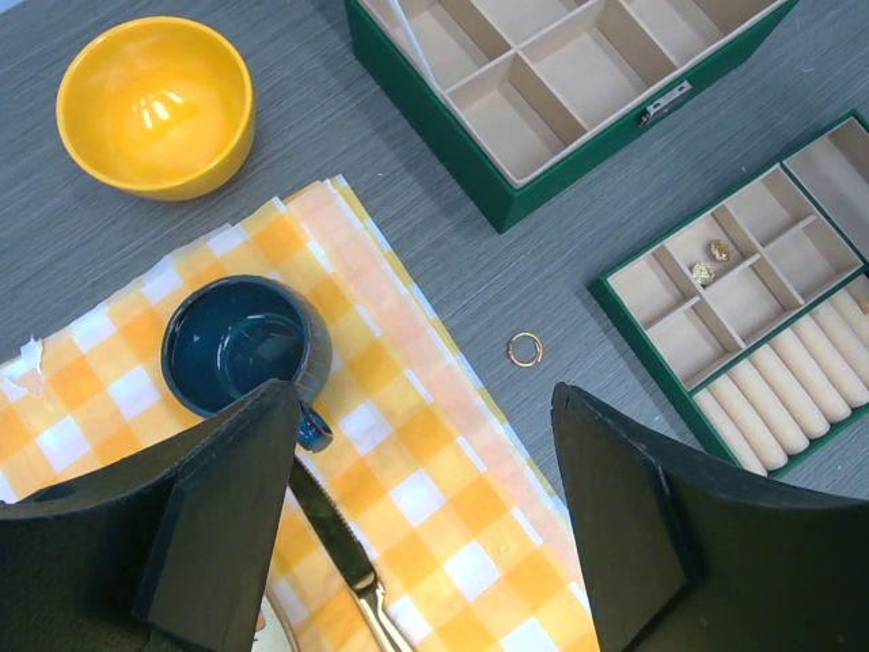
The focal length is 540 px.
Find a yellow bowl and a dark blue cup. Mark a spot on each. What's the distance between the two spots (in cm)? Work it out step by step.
Yellow bowl: pixel (155, 98), depth ~ 33.8 cm
Dark blue cup: pixel (246, 332), depth ~ 33.1 cm
Gap across the image ~ 16.2 cm
Depth gap = 33.8 - 33.1 = 0.7 cm
Distance = sqrt(gap across the image**2 + depth gap**2) = sqrt(16.2**2 + 0.7**2) = 16.2 cm
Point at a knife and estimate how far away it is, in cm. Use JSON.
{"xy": [348, 556], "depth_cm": 30.7}
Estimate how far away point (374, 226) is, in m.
0.35
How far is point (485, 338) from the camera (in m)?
0.34
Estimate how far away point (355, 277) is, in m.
0.34
